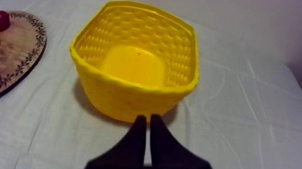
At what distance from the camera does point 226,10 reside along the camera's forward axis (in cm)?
56.7

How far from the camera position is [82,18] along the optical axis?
452 millimetres

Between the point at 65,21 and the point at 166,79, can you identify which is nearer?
the point at 166,79

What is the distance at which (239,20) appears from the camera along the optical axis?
584 mm

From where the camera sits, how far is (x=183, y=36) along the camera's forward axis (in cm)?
36.4

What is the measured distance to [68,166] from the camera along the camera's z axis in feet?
0.726

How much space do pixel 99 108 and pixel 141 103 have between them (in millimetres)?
79

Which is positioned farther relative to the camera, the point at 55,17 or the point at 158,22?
the point at 55,17

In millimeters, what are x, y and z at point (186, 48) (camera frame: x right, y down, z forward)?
(67, -69, 356)

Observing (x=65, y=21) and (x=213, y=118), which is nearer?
(x=213, y=118)

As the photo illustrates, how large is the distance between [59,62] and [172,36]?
234mm

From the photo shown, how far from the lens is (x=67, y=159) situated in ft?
0.746

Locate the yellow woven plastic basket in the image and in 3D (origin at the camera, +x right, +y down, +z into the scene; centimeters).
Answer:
(127, 99), at (-2.8, 1.8, 22.8)

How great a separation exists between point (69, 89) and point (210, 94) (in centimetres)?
28.1

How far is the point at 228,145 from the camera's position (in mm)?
316

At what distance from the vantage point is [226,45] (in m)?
0.570

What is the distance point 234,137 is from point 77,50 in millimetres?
315

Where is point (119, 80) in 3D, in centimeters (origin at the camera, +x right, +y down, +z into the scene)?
(-3.5, -0.4, 20.8)
